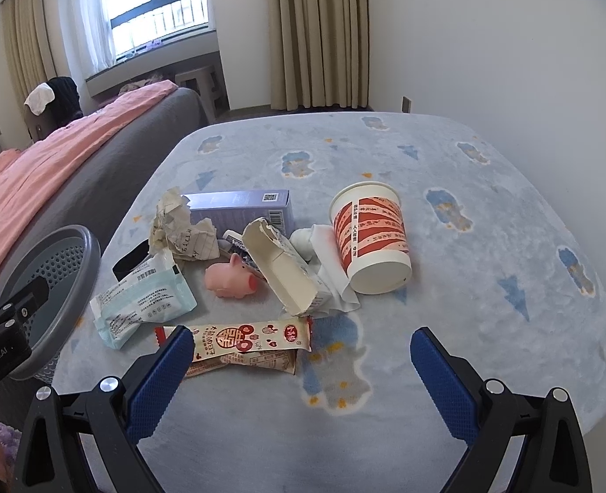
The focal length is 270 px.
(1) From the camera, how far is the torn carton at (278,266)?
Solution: ~0.203 m
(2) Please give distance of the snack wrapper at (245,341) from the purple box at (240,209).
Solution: ~0.137 m
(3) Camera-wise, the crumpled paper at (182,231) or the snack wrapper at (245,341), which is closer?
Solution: the snack wrapper
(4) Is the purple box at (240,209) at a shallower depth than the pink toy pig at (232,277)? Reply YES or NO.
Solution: NO
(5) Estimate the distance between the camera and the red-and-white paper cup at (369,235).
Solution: ~0.208 m
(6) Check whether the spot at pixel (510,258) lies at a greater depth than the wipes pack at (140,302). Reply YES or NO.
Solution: YES
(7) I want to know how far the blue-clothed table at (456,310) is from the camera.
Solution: ~0.211 m
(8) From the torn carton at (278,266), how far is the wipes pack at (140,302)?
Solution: ~0.132 m
